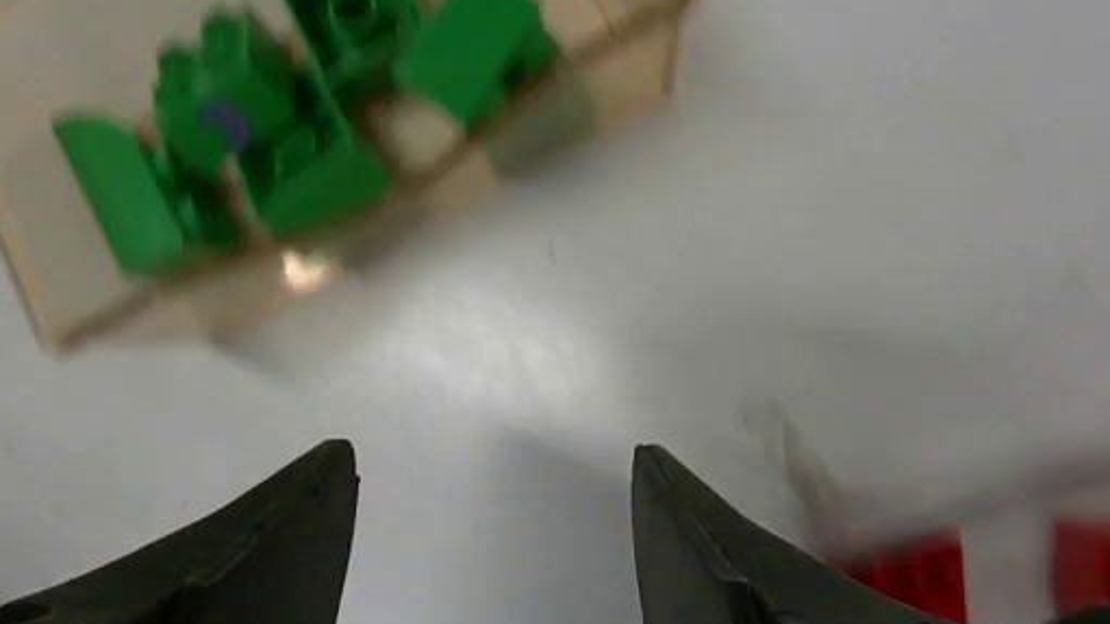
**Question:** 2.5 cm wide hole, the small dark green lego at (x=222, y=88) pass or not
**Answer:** no

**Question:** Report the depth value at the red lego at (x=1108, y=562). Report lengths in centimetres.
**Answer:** 19.2

